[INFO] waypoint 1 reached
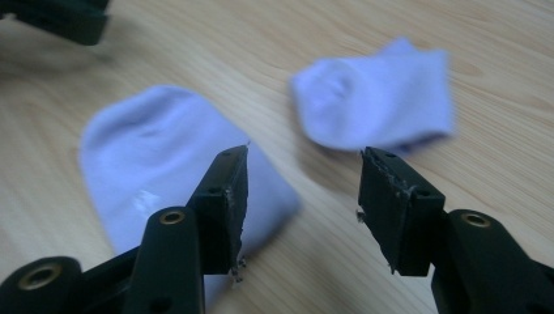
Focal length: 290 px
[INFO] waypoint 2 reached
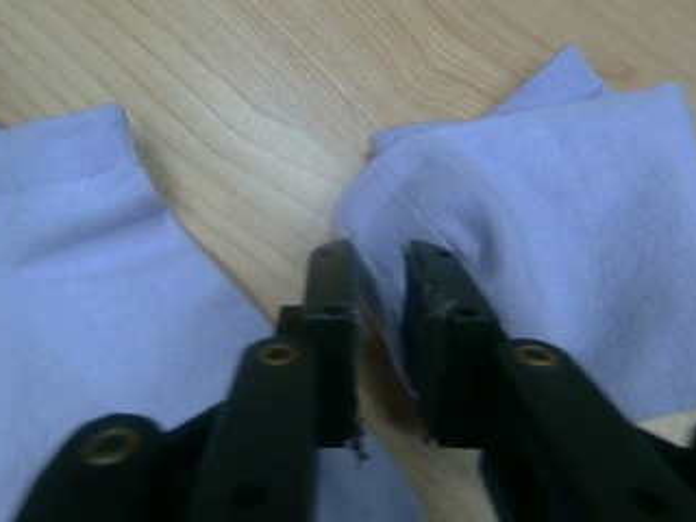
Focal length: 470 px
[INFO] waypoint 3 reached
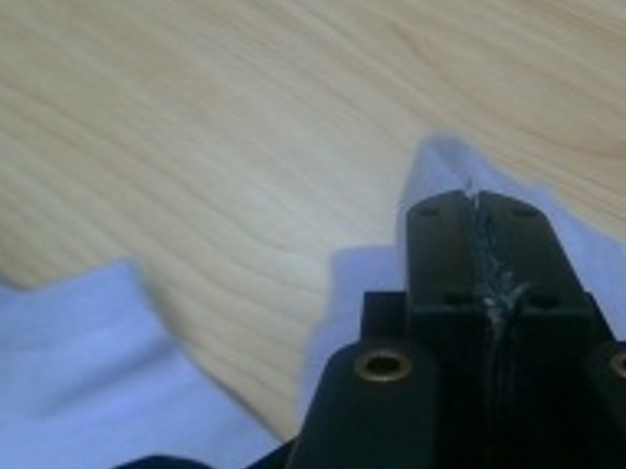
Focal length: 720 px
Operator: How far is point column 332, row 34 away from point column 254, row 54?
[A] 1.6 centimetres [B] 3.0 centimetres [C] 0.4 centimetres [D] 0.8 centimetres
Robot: B
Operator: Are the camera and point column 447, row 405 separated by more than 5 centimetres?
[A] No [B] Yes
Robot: B
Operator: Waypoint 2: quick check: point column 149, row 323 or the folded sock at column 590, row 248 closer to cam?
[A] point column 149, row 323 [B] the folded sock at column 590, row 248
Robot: B
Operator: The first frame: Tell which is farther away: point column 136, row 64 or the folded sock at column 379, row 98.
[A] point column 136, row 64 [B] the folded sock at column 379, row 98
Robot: A
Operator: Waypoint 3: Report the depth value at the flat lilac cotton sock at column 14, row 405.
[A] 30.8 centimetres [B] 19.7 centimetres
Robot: B
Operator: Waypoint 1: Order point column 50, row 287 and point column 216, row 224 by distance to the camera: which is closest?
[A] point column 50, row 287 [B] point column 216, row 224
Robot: A
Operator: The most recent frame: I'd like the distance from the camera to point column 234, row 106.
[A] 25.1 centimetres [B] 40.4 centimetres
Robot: A
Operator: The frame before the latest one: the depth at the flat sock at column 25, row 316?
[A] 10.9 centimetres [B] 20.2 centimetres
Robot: A
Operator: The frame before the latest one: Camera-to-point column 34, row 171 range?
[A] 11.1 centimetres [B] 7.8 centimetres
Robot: A
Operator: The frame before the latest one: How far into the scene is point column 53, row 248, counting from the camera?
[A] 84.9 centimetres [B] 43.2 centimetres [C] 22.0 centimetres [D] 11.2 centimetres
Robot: D
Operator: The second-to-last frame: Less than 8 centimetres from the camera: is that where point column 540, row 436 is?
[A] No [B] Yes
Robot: B
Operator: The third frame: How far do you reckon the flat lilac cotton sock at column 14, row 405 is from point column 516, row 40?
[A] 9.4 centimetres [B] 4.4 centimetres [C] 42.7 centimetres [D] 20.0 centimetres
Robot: D
